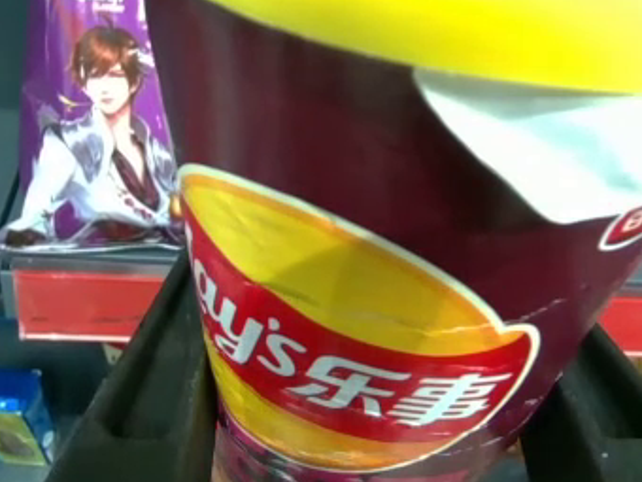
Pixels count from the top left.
Q1. What's the distance to point (x=53, y=25) from the camera position? [metres] Number only.
A1. 0.287

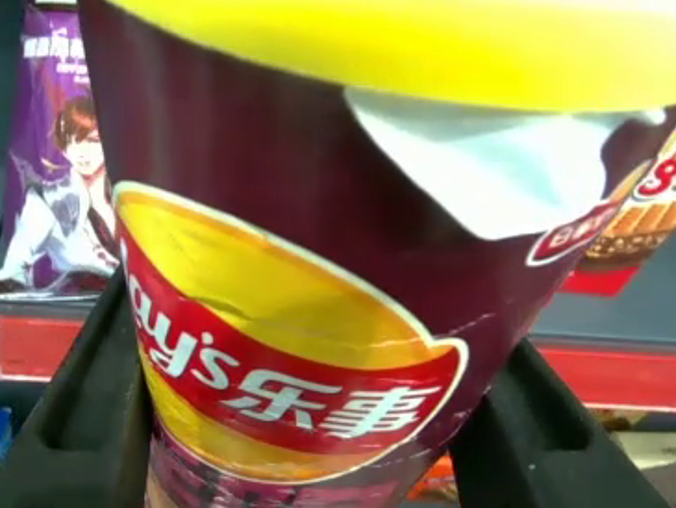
Q2. What's the distance to point (x=41, y=127) from the camera position? [metres] Number only.
A2. 0.296

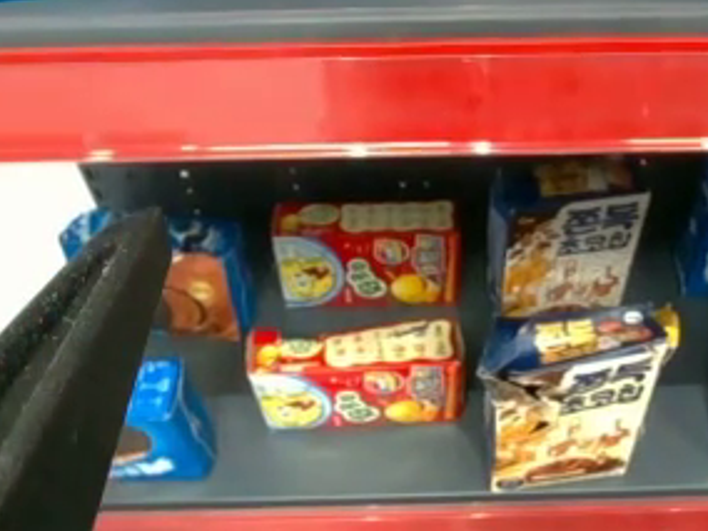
Q3. What's the distance to point (x=612, y=90) from the camera position? [metres] Number only.
A3. 0.277

